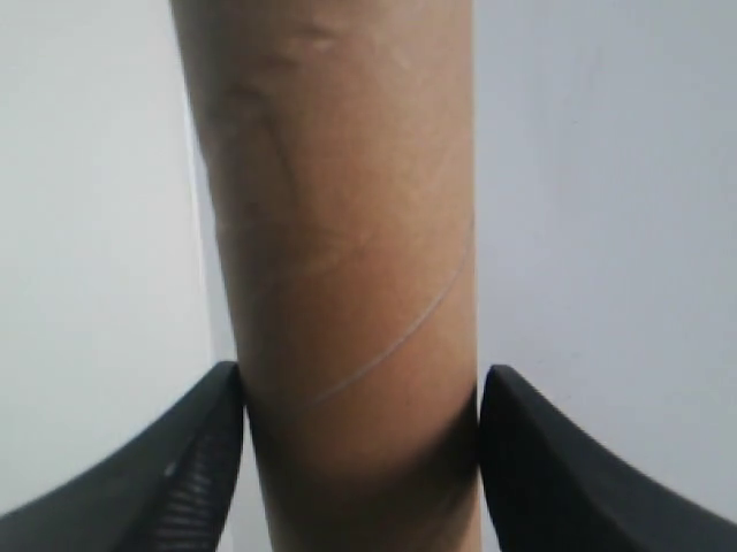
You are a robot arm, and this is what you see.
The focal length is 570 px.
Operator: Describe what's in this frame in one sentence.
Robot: A brown cardboard tube with a spiral seam sits between two dark, blurry gripper fingers against a plain whitish-grey background.
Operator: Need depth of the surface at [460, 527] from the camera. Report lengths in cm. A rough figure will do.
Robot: Roughly 11 centimetres
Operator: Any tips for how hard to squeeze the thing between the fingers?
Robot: Grip gently so it doesn't crush.
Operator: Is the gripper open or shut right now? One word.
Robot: Open
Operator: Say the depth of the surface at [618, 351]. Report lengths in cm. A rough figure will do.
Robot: Roughly 49 centimetres
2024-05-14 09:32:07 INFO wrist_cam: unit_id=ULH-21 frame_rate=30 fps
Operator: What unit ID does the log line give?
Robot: ULH-21
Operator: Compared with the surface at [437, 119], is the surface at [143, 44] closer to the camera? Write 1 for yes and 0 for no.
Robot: 0
